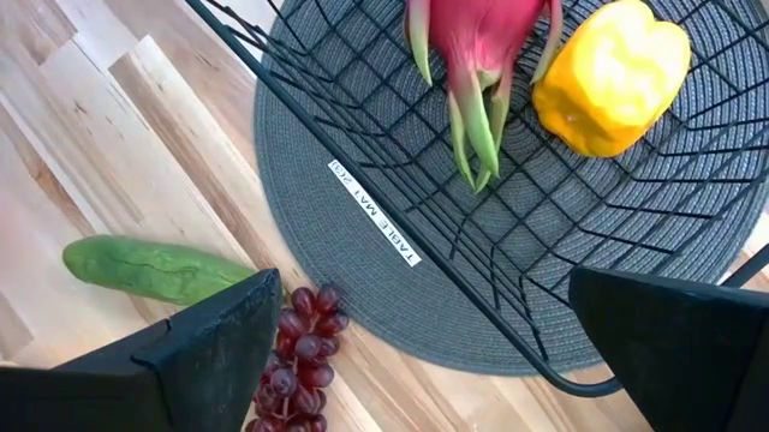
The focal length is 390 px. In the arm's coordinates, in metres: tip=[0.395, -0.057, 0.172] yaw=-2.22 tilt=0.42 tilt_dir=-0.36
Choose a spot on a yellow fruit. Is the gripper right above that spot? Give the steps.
Yellow fruit: at (613, 78)
Where the gripper would land: (433, 267)
Offset right in the picture ~ 0.098 m
Offset up in the picture ~ 0.101 m
Picture right, in the arm's axes = (cos(yaw), sin(yaw)) = (cos(-2.22), sin(-2.22)) = (-0.605, -0.797)
Picture up, in the arm's axes = (-sin(yaw), cos(yaw)) = (0.797, -0.605)
Move = offset right * picture right + offset up * picture up = 0.098 * (-0.605, -0.797) + 0.101 * (0.797, -0.605) = (0.021, -0.139) m
Goal = tip + move = (0.395, -0.057) + (0.021, -0.139) = (0.416, -0.196) m
Length of the move = sqrt(0.021**2 + (-0.139)**2) = 0.141 m
Lined up (within 0.02 m)? 0.141 >= 0.02, so no
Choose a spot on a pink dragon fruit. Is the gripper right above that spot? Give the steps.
Pink dragon fruit: at (474, 48)
Where the gripper would land: (433, 267)
Offset right in the picture ~ 0.023 m
Offset up in the picture ~ 0.124 m
Picture right, in the arm's axes = (cos(yaw), sin(yaw)) = (cos(-2.22), sin(-2.22)) = (-0.605, -0.797)
Picture up, in the arm's axes = (-sin(yaw), cos(yaw)) = (0.797, -0.605)
Move = offset right * picture right + offset up * picture up = 0.023 * (-0.605, -0.797) + 0.124 * (0.797, -0.605) = (0.085, -0.093) m
Goal = tip + move = (0.395, -0.057) + (0.085, -0.093) = (0.480, -0.150) m
Length of the move = sqrt(0.085**2 + (-0.093)**2) = 0.126 m
Lined up (within 0.02 m)? 0.126 >= 0.02, so no
